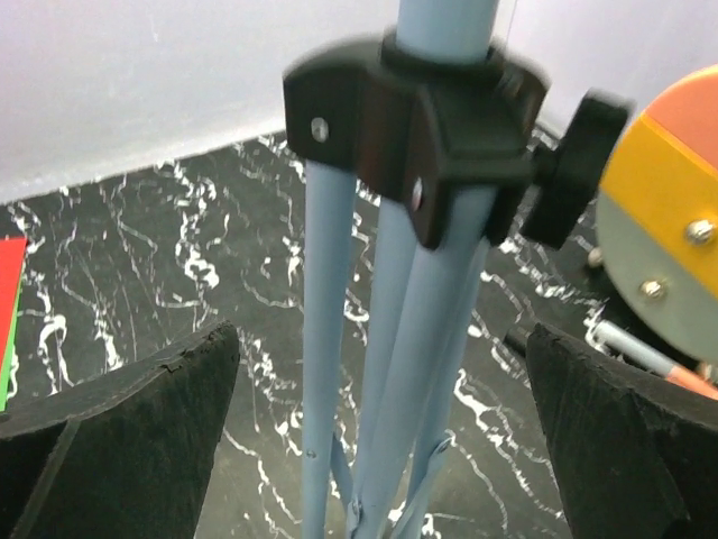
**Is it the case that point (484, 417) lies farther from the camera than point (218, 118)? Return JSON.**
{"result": false}

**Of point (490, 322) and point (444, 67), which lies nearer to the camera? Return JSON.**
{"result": "point (444, 67)"}

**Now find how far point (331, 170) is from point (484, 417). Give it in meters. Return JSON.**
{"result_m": 0.330}

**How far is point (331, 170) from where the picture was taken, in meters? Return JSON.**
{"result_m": 0.122}

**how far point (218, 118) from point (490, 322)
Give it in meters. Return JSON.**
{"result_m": 0.405}

